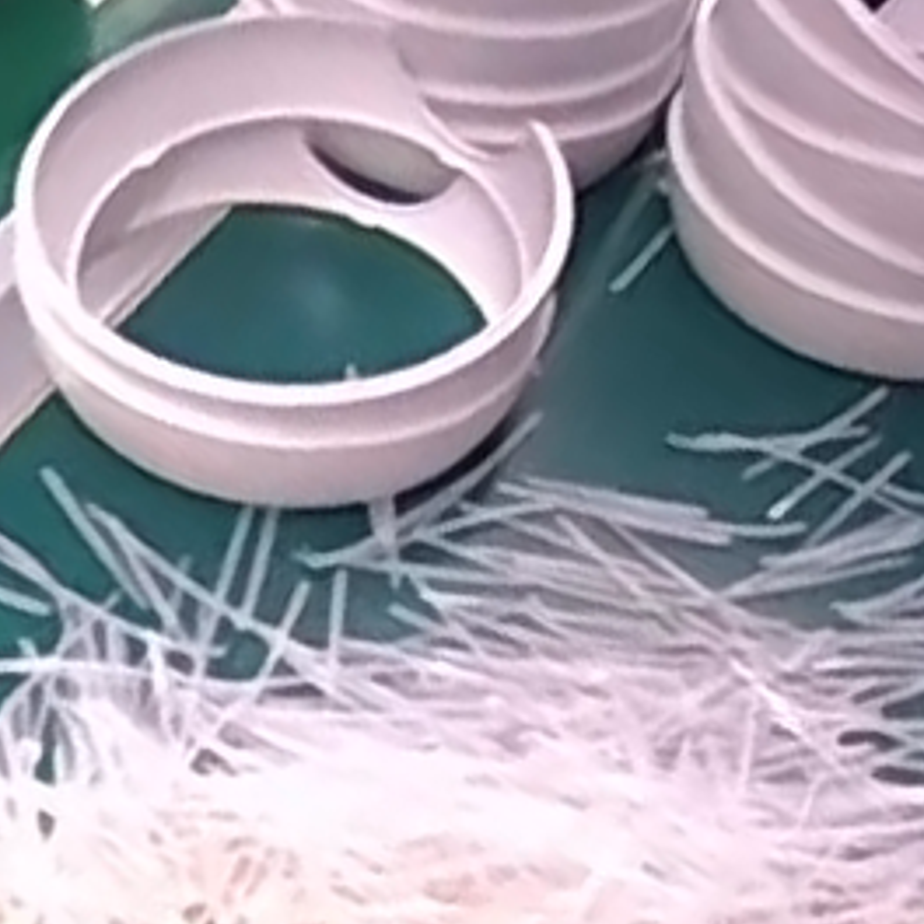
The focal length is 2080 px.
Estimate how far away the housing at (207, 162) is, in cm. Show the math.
Endpoints: (9, 218), (578, 218)
Physical span ≈ 12.7 cm
Span in pixels = 578 - 9 = 569 px
Distance from the camera = focal length · physical span / span in pixels = 2080 · 12.7 / 569 = 46.4 cm
